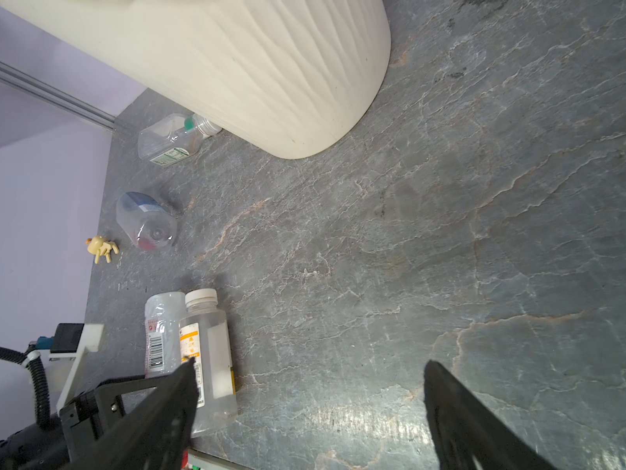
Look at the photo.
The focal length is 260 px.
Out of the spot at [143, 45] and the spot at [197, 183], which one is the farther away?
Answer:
the spot at [197, 183]
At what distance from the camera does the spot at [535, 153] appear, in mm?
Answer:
211 millimetres
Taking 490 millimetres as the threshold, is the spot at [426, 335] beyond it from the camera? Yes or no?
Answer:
no
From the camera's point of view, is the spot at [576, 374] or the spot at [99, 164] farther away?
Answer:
the spot at [99, 164]
